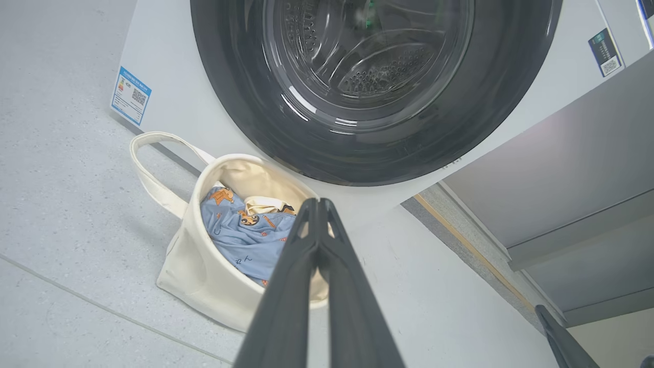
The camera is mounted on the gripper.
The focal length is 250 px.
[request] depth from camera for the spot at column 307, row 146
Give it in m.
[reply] 0.46 m.
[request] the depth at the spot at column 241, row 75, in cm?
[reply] 41 cm.
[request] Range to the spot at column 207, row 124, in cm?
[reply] 50 cm.
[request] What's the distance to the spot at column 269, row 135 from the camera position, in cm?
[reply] 45 cm.
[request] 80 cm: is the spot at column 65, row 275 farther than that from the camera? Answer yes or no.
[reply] No.
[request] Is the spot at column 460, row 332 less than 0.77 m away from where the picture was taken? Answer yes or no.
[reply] No.
